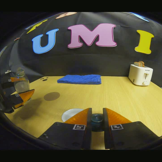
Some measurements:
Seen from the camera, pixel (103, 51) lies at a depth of 53.9 centimeters.
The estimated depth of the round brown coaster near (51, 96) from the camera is 41.6 centimeters.
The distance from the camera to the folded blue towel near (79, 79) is 62.3 centimeters.
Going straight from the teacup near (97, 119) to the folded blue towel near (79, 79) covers 53.1 centimeters.
